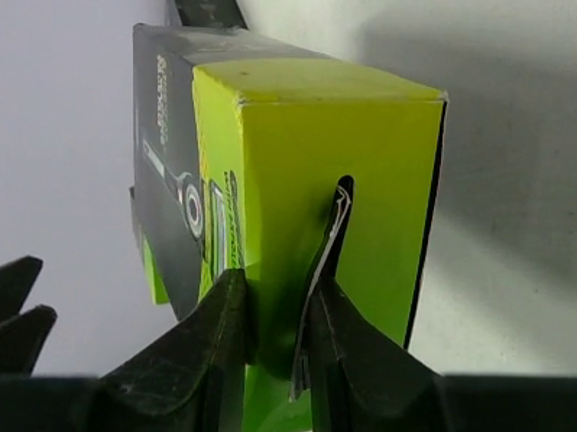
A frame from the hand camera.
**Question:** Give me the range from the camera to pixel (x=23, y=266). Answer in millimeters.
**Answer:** 396 mm

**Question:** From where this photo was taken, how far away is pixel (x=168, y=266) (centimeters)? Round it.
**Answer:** 23 cm

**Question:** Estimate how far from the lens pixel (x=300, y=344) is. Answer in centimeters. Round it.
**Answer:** 14 cm

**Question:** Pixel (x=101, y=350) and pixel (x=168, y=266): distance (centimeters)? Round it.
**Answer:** 67 cm

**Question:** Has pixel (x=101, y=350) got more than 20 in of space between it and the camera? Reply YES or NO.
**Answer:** YES

